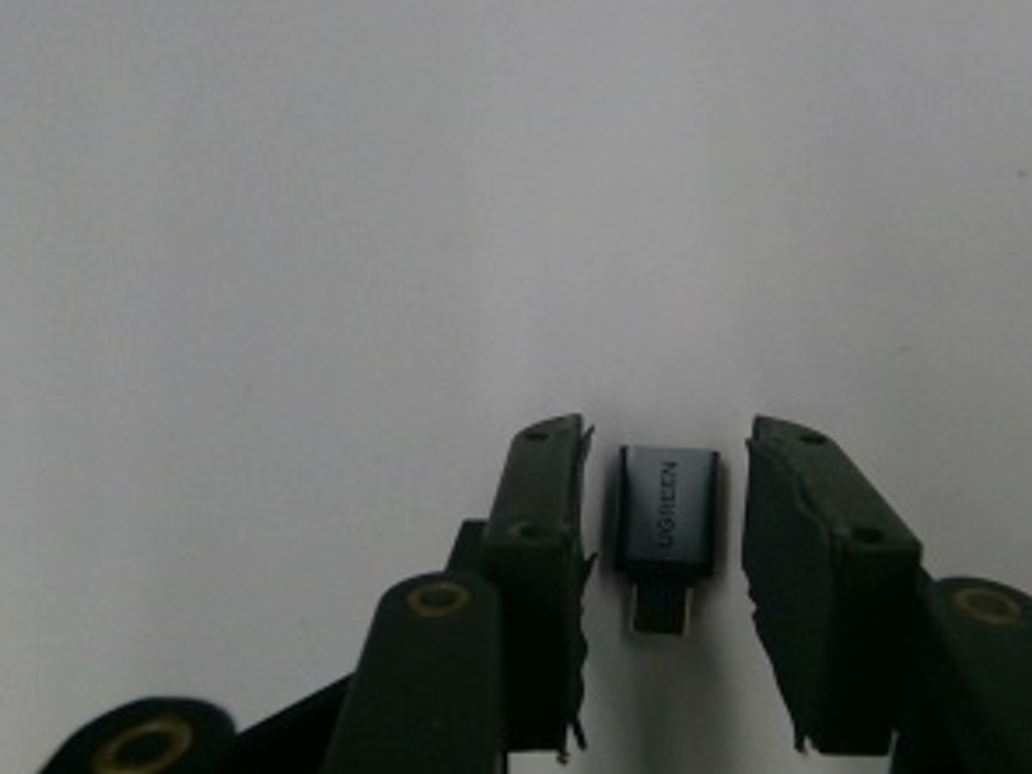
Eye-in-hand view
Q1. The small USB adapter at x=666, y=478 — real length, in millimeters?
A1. 26 mm

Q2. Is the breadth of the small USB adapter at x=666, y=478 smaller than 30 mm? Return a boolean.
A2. true

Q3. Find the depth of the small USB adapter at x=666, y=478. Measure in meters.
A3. 0.109 m

